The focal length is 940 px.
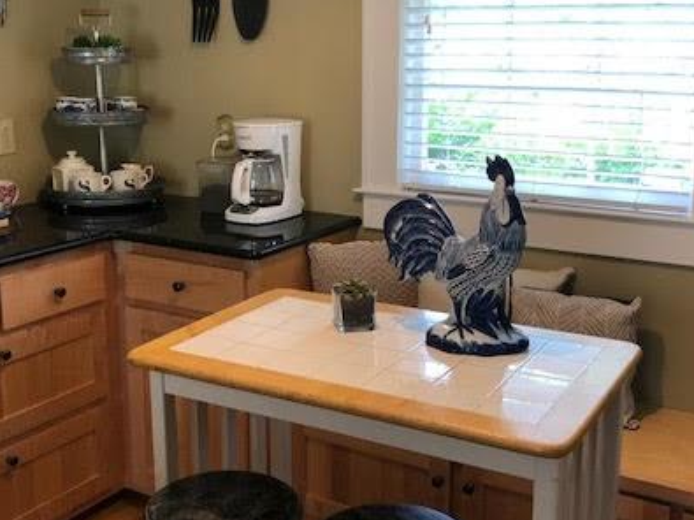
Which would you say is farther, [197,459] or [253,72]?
[253,72]

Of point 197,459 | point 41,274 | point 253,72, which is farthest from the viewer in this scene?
point 253,72

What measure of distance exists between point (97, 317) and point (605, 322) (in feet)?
4.57

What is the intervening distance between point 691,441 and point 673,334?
29cm

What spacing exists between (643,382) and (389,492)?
0.74 meters

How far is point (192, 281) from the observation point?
102 inches

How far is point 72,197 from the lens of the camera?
289 centimetres

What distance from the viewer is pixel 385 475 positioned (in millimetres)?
2476

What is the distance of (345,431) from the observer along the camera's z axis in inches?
63.4

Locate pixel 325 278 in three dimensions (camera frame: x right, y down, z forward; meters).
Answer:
(-0.06, 0.05, 2.65)

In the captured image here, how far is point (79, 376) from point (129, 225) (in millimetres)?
453

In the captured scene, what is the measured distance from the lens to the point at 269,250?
2.50 m

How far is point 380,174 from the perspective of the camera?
283cm

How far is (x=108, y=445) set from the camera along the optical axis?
2789 millimetres

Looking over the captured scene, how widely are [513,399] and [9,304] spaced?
1421 millimetres

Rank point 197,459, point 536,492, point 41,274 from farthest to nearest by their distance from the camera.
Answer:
1. point 41,274
2. point 197,459
3. point 536,492

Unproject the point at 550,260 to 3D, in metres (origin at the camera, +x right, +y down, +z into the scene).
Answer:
(0.56, 0.00, 2.61)

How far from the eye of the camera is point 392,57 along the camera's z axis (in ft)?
8.96

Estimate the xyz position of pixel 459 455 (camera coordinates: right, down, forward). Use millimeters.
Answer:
(179, 312, 1517)

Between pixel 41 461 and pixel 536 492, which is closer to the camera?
pixel 536 492

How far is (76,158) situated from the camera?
2984mm

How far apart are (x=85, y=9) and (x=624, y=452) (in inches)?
88.2

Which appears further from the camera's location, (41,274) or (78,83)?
(78,83)
